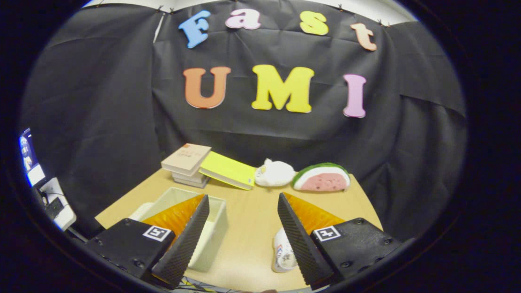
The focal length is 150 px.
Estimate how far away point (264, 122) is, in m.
0.865
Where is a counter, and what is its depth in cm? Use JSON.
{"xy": [250, 224], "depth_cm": 44.2}
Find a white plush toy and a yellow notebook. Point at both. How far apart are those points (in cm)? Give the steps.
White plush toy: pixel (274, 173), depth ≈ 65.3 cm
Yellow notebook: pixel (227, 171), depth ≈ 65.9 cm
Gap across the image ≈ 21.1 cm
Depth gap = 65.9 - 65.3 = 0.6 cm
Distance = √(gap across the image² + depth gap²) = √(21.1² + 0.6²) = 21.1 cm
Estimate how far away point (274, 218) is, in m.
0.462
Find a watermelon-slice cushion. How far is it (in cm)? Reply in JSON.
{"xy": [321, 178], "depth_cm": 58.9}
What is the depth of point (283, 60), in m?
0.744
